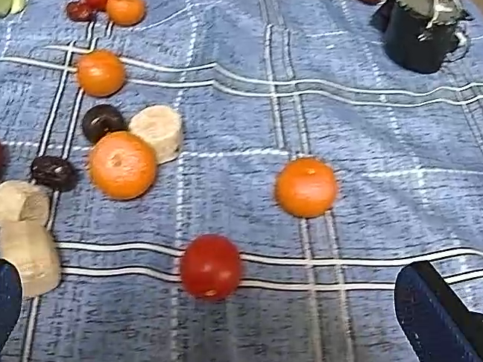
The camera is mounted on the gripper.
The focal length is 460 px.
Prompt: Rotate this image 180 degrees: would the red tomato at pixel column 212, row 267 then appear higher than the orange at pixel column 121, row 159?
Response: yes

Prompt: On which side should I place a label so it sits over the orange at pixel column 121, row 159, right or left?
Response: left

